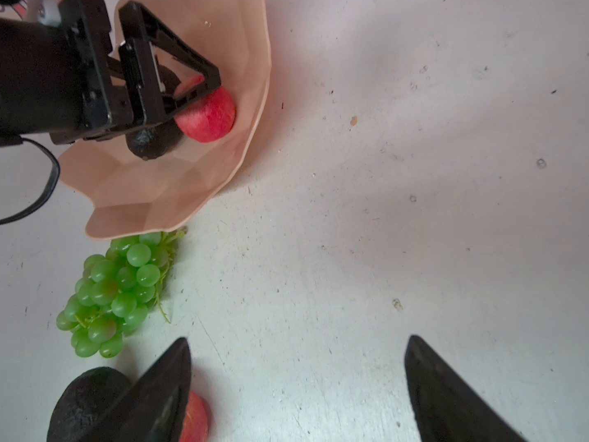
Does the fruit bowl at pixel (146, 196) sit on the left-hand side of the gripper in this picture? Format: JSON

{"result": true}

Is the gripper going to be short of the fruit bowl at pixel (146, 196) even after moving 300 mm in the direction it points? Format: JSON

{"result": false}

